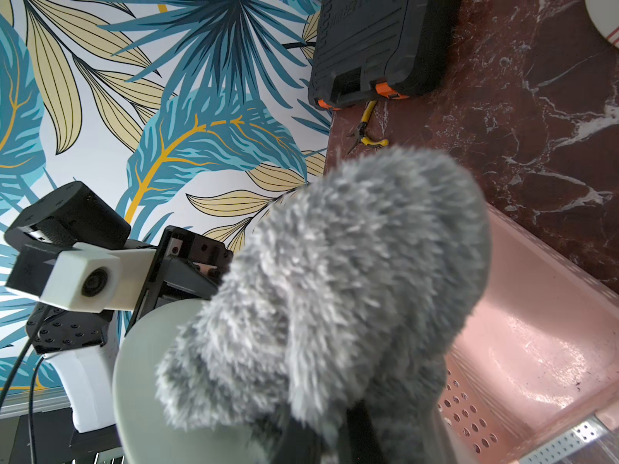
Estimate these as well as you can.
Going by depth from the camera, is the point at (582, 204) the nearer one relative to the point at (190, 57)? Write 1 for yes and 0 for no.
1
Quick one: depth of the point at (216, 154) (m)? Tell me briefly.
The camera depth at the point at (216, 154) is 0.683 m.
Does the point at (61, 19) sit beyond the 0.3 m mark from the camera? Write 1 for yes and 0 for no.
1
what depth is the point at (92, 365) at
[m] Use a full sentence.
The camera is separated from the point at (92, 365) by 0.336 m.
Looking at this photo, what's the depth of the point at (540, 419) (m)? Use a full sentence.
The range from the camera to the point at (540, 419) is 0.266 m.
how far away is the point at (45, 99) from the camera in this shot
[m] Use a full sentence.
The distance between the lens and the point at (45, 99) is 0.534 m.
